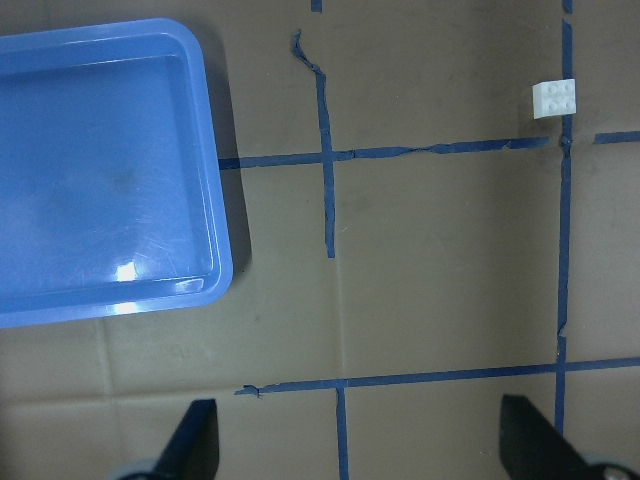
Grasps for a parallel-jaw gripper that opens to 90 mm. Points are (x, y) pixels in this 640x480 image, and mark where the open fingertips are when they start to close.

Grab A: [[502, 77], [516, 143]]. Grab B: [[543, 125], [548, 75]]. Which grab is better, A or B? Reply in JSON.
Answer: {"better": "B", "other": "misses"}

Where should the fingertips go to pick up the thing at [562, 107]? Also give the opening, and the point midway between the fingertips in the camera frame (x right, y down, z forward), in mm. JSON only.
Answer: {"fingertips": [[520, 102], [577, 98]], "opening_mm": 56, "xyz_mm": [218, -134, 445]}

